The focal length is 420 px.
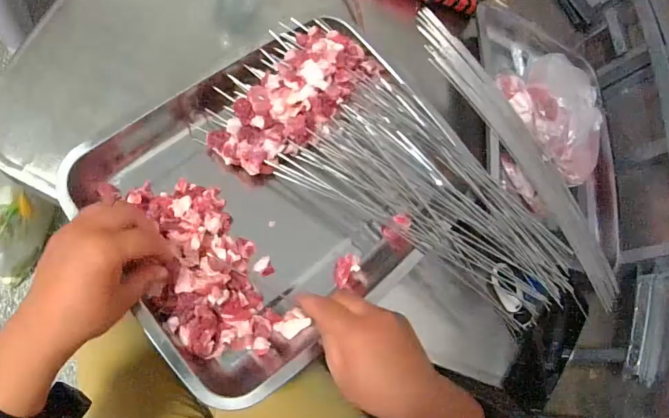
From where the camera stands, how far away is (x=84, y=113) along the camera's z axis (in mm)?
375

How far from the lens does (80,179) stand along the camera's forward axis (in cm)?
34.5

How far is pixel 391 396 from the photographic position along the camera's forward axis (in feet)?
0.88

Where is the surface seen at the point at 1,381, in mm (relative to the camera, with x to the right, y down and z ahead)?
(-196, 112, 180)

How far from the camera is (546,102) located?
1.495 feet

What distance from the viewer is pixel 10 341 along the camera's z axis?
0.626 ft

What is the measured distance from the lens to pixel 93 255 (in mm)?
225

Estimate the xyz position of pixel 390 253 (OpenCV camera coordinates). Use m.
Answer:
(0.055, 0.042, 0.398)

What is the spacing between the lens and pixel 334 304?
0.29m

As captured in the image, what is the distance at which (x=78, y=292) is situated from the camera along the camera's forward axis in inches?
8.39

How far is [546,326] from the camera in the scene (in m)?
0.46
